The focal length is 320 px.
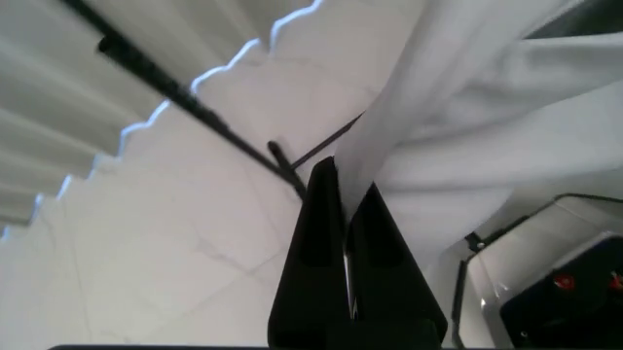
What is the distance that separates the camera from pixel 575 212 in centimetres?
63.1

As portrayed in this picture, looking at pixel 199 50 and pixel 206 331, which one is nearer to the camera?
pixel 206 331

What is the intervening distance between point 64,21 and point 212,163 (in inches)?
23.44

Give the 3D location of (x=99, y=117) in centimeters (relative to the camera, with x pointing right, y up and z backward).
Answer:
(-81.6, 23.4, -123.0)

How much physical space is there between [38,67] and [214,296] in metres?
0.908

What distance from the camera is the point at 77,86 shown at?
108.4 cm

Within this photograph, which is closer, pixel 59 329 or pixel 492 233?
pixel 492 233

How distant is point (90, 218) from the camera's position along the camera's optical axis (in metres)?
1.296

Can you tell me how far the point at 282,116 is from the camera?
1.165m

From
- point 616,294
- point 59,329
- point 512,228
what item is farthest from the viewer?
point 59,329

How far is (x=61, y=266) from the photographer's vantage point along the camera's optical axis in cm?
126.6

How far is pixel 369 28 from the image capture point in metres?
1.169

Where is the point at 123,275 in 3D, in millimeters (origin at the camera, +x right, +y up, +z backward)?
(-691, -372, -1174)

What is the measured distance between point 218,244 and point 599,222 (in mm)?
1018

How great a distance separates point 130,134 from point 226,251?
2.373 ft

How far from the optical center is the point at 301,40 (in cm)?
124.6

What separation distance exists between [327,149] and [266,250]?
0.393 m

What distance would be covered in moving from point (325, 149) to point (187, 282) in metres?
0.662

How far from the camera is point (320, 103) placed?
113.2 cm

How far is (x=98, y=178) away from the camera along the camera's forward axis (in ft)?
4.421

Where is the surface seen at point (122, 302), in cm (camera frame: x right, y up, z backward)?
(-67.6, -46.1, -114.2)

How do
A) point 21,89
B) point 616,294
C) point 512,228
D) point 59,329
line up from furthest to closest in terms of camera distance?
point 59,329, point 21,89, point 512,228, point 616,294

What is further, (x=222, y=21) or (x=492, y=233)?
(x=222, y=21)
